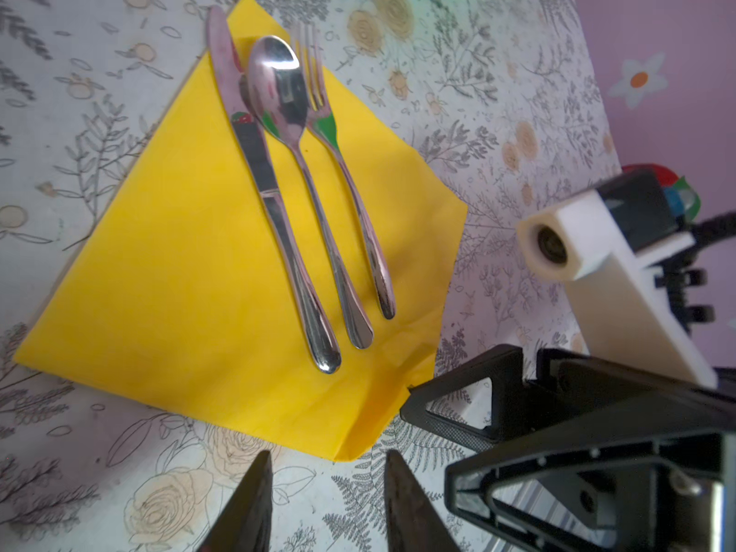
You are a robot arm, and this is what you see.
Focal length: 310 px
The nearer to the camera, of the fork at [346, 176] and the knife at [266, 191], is the knife.
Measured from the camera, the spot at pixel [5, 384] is 9.3 cm away.
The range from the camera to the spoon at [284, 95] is 15.9 cm.
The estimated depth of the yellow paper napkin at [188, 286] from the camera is 13.3 cm.
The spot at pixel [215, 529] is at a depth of 6.0 cm.
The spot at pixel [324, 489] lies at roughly 16.3 cm from the camera.
